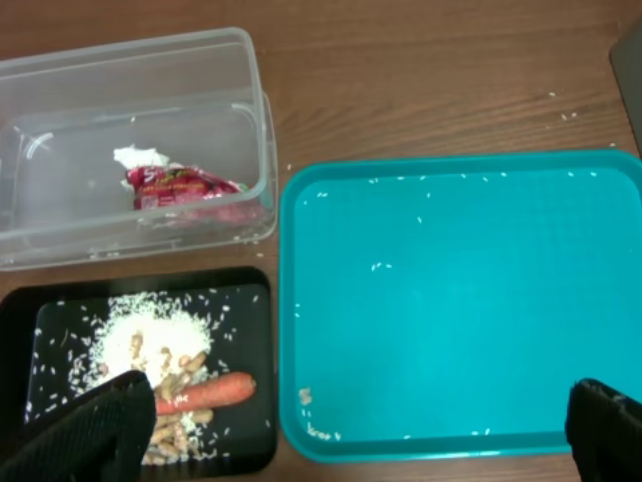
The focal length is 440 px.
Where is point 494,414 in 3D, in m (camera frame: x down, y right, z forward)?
(0.168, 0.168, 0.404)

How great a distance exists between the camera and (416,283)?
17.65 inches

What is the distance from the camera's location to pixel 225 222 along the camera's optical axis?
45.2 cm

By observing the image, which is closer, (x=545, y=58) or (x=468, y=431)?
(x=468, y=431)

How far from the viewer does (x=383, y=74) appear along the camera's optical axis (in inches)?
20.83

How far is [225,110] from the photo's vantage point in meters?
0.531

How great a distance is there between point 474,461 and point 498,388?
0.233 ft

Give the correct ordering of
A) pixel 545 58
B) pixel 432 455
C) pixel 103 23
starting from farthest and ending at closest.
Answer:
pixel 103 23 → pixel 545 58 → pixel 432 455

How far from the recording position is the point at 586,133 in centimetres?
47.7

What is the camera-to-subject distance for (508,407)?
1.326ft

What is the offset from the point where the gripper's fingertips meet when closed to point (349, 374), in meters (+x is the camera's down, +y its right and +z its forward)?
(0.099, 0.021, 0.337)

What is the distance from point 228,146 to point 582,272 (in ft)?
1.368

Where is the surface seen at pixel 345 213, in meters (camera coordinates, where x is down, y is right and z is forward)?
(-0.030, 0.028, 0.479)

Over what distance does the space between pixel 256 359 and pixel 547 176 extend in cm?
37.4

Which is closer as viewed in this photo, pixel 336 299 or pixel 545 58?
pixel 336 299

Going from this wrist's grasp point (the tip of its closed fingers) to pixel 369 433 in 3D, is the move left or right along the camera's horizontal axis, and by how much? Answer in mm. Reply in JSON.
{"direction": "right", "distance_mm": 39}

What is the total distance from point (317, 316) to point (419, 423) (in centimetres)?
14.5

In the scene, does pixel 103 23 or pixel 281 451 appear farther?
pixel 103 23

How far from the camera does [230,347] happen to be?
453 mm

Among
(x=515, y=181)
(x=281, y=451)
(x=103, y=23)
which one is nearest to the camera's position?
(x=281, y=451)

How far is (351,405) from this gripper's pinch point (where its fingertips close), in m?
0.354

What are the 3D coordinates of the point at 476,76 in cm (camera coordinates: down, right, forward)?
(-20.0, 19.1, 51.4)

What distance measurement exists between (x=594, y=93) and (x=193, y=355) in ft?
1.790

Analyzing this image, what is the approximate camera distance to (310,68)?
1.781 feet

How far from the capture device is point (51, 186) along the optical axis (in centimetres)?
52.6

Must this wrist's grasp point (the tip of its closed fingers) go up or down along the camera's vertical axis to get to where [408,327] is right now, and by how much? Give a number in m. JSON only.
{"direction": "down", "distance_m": 0.054}

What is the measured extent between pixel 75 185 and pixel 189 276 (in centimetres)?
18.7
